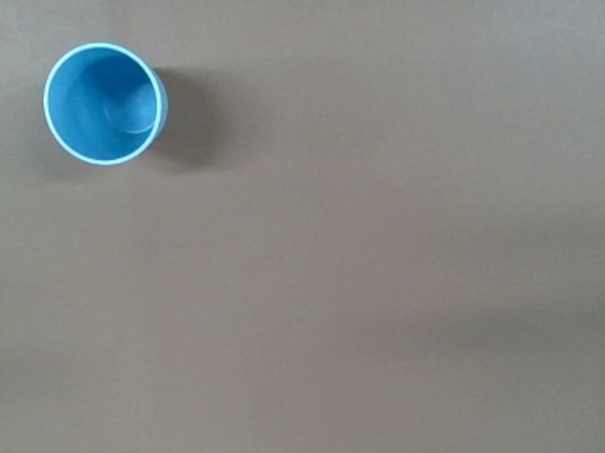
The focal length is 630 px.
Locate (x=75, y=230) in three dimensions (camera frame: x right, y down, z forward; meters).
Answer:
(-0.195, 0.004, 0.527)

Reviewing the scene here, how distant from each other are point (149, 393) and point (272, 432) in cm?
11.9

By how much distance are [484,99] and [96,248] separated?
34.8 cm

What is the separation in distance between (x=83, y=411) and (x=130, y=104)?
0.925 feet

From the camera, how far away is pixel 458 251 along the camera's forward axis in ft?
1.793

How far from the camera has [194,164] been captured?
0.521 meters

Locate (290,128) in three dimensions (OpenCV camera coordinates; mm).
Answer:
(-11, -80, 520)

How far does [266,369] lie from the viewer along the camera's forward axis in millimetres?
559

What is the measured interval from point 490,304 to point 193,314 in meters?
0.262

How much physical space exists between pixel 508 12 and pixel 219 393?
40.4cm

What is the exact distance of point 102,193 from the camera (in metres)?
0.522

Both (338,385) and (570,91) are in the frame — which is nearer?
(570,91)

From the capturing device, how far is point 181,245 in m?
0.534

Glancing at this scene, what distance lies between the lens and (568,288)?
55.8 cm

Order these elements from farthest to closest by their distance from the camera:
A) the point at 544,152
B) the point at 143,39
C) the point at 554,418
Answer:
the point at 554,418 > the point at 544,152 > the point at 143,39

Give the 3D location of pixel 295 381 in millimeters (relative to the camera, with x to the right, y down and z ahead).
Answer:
(-7, 140, 563)

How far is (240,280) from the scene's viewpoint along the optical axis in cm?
54.2

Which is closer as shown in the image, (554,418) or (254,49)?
(254,49)

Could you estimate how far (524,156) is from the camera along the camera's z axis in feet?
1.751

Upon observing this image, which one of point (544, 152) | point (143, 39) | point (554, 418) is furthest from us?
point (554, 418)

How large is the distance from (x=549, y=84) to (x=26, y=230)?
1.483 ft

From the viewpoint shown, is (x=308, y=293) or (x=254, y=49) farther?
(x=308, y=293)

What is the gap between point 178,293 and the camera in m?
0.542
